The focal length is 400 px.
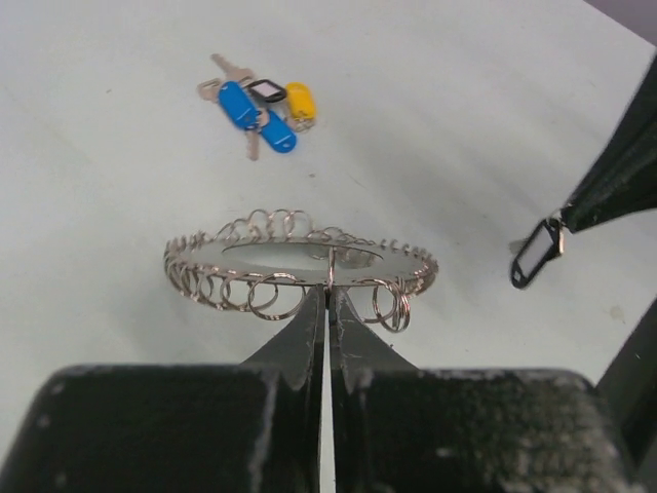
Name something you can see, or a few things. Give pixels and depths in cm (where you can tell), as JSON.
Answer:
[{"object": "ring", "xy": [278, 269]}, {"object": "black-rimmed key", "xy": [534, 255], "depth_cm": 22.5}]

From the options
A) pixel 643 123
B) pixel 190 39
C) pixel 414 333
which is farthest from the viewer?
pixel 190 39

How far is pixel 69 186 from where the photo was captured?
27.6 cm

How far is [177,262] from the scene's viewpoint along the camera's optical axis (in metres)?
0.249

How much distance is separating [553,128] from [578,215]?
0.812 ft

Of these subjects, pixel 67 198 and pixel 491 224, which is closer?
pixel 67 198

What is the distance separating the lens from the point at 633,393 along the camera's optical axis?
273 millimetres

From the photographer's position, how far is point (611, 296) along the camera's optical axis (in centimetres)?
31.0

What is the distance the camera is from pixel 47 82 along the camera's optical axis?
0.319 m

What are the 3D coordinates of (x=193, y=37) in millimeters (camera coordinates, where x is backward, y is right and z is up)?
(-376, -131, 201)

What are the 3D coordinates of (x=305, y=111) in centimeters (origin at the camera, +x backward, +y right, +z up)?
(-34.2, -2.3, 11.8)

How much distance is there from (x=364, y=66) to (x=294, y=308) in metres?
0.265

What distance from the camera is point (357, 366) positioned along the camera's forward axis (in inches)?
3.16

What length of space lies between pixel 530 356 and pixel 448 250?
0.093 metres

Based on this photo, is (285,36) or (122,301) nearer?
(122,301)

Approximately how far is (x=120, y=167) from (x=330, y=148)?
0.161 m

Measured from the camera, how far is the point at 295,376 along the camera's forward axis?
0.239 feet

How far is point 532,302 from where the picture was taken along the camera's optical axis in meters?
0.294
